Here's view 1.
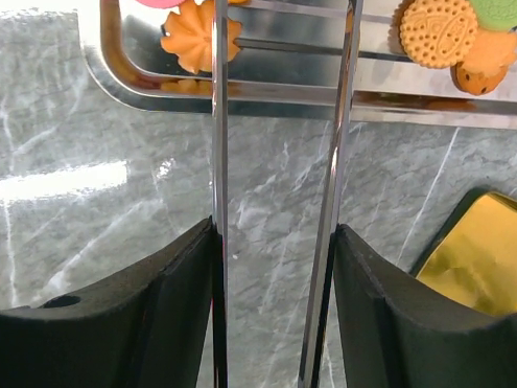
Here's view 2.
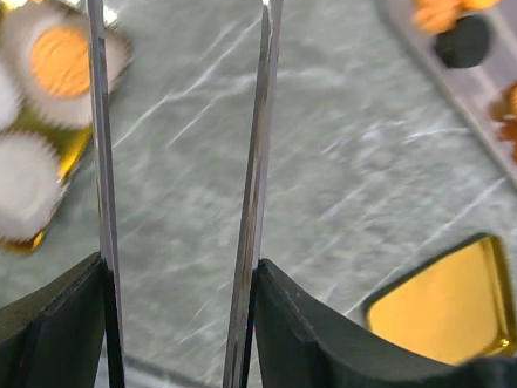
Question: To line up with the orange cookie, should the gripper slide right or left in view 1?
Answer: right

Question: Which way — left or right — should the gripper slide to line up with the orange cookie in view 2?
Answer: left

